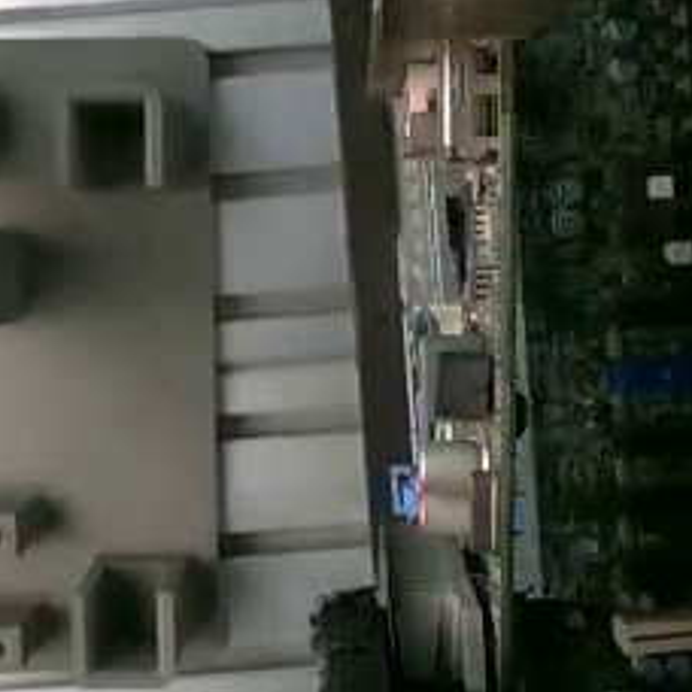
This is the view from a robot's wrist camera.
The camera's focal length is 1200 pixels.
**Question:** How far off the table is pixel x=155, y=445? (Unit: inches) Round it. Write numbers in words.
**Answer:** Zero inches.

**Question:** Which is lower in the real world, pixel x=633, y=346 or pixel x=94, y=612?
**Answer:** Pixel x=633, y=346.

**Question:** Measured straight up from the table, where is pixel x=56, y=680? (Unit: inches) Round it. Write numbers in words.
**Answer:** Zero inches.

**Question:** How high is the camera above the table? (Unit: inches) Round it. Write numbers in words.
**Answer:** Fifteen inches.

